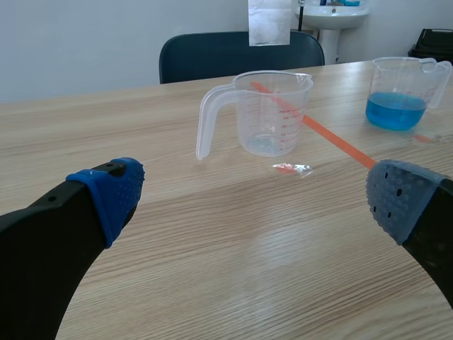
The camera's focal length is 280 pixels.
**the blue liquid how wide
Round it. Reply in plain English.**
About 5 centimetres.

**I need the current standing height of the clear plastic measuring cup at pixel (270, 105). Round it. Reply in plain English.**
It's 9 centimetres tall.

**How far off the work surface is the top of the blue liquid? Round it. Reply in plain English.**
Its top is 5 centimetres up.

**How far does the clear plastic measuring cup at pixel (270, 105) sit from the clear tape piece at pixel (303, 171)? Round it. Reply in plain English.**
Somewhere around 9 centimetres.

